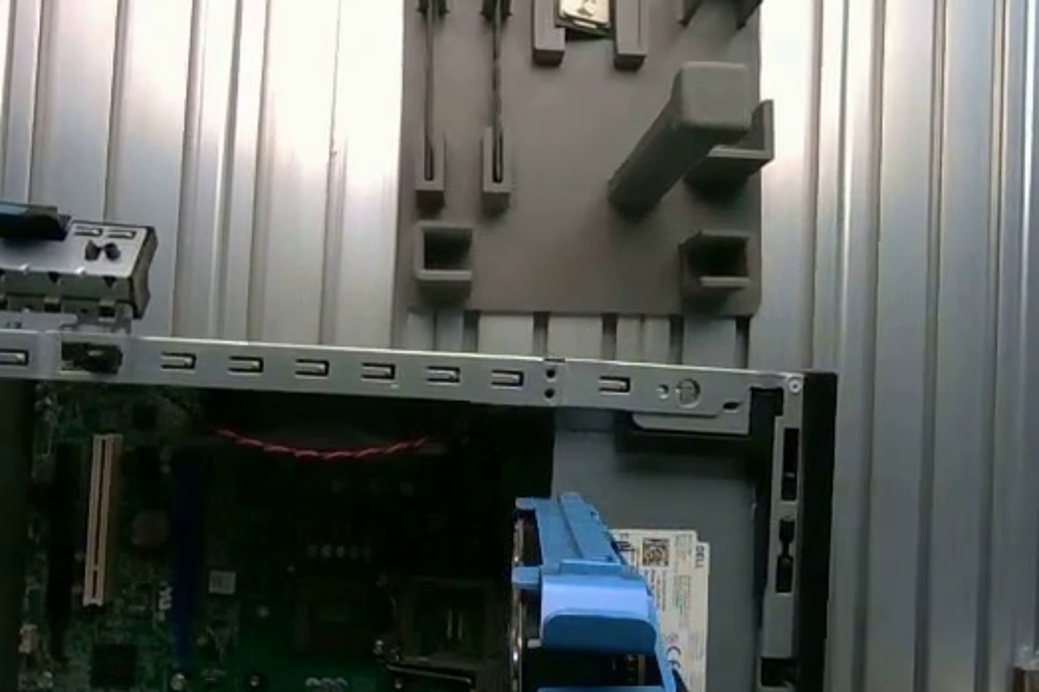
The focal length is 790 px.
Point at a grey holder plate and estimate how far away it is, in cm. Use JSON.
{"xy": [508, 225], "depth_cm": 44.1}
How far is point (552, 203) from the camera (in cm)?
44.4
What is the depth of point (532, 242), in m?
0.442
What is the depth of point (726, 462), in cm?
29.3
